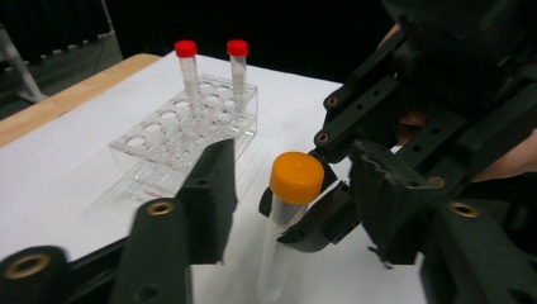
- If they were exactly equal in size, which would fill less of the frame: the orange cap at <296, 175> or the red cap at <237, 46>?
- the red cap
- In 'the red cap at <237, 46> is ___ the camera than the orange cap at <296, 175>', which phrase, closer to or farther from, would make the sentence wrong?
- closer to
